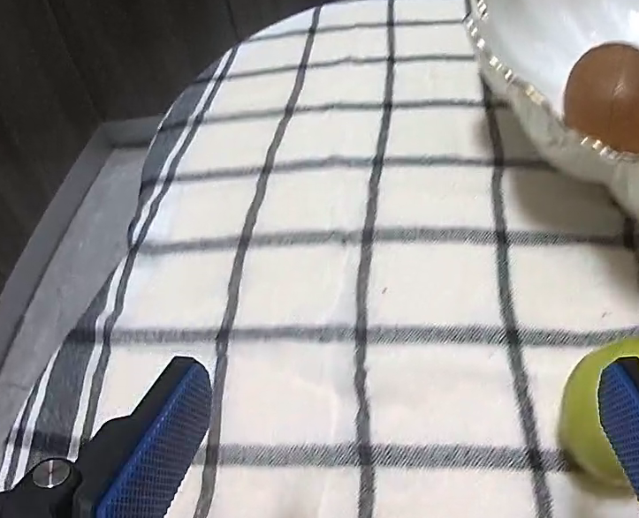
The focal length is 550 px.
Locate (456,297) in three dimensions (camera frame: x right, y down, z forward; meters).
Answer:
(0.057, 0.017, 0.222)

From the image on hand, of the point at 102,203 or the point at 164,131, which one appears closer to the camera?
the point at 164,131

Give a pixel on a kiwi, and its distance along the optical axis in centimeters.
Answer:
(616, 97), 21.1 centimeters

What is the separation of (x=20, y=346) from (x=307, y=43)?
31.74 inches

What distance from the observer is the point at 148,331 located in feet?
0.789

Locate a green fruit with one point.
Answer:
[588,414]

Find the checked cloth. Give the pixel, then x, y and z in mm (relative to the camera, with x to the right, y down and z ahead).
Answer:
(375, 286), at (24, 12, 234)

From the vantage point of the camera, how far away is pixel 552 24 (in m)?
0.297

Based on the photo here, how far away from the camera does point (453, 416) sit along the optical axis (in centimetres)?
18.9

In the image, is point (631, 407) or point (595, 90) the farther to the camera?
point (595, 90)

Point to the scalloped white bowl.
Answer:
(623, 4)

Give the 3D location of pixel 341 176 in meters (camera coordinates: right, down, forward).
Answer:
(0.011, -0.043, 0.283)

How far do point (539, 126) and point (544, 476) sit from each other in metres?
0.135

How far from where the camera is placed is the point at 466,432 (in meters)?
0.184

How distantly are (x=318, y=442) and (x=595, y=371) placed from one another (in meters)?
0.100

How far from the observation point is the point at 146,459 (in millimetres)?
86

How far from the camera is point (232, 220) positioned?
10.90 inches

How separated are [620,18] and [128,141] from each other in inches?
43.02

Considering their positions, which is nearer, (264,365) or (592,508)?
(592,508)

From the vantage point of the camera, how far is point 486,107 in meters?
0.301

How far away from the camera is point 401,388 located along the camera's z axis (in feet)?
0.658
